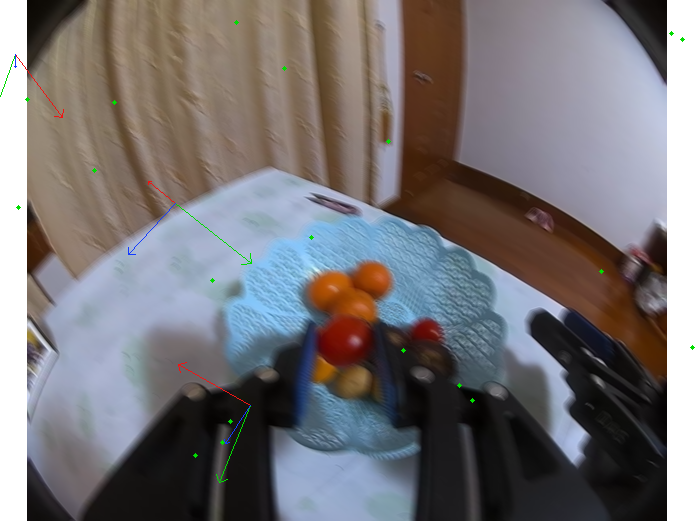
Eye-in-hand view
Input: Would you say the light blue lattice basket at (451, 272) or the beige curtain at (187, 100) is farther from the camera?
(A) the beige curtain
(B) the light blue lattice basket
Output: A
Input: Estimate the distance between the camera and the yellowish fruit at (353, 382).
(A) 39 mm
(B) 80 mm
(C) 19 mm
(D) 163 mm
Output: D
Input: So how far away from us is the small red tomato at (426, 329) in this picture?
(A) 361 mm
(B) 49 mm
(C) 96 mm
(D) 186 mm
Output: D
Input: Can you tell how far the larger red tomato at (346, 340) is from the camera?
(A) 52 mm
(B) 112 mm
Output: B
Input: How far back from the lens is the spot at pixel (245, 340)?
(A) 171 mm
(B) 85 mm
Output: A
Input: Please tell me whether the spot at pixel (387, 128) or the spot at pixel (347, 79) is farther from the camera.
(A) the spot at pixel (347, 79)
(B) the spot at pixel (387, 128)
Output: B
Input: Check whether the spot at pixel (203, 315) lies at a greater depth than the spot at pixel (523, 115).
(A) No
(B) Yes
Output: A
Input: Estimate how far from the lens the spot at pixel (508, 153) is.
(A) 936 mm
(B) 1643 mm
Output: B
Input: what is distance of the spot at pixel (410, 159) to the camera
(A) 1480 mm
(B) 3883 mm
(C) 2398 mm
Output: A
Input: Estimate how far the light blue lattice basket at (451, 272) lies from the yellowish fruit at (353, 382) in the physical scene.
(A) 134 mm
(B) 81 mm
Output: A
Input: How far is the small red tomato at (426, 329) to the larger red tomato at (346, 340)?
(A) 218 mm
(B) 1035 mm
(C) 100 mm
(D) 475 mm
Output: C
